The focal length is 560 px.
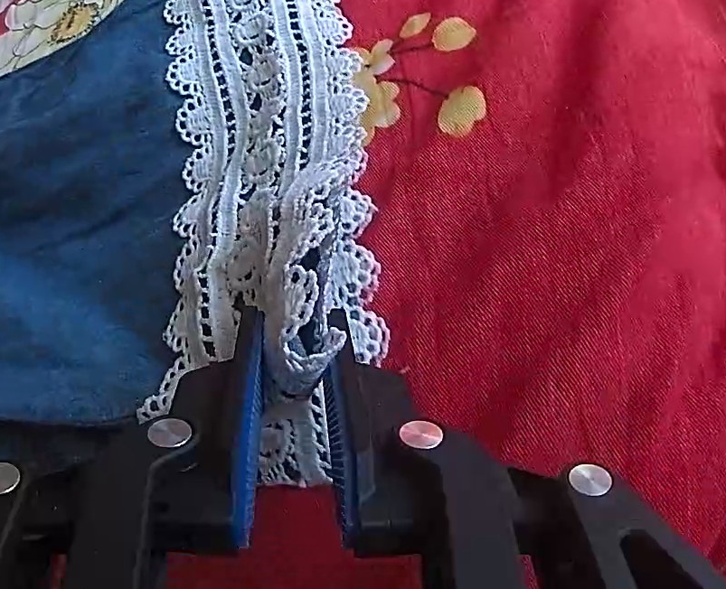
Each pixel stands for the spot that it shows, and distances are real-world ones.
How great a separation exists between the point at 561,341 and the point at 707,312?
43 mm

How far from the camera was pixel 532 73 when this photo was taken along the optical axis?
6.36 inches

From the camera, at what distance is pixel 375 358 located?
14.7 centimetres

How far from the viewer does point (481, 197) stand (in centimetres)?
15.6

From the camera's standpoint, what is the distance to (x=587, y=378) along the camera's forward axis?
0.130m

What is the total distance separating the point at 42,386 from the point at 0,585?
14.1cm

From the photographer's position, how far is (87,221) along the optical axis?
0.197 metres

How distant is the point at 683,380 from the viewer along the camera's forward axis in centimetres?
12.4

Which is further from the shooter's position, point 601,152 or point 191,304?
point 191,304

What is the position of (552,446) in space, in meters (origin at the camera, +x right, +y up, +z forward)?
(0.047, -0.039, 0.128)

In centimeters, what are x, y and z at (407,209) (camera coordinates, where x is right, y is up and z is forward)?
(1.3, 2.5, 16.3)

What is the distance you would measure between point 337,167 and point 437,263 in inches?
1.54

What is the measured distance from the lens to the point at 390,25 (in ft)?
0.633

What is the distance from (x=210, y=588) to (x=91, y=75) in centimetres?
21.0

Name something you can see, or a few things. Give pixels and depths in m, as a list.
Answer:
- red floral bedspread (613, 136): 0.145 m

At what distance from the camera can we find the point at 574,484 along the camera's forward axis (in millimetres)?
74

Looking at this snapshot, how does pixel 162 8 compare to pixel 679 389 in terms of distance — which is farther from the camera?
pixel 162 8

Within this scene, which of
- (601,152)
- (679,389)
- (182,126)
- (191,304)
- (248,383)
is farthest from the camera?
(182,126)
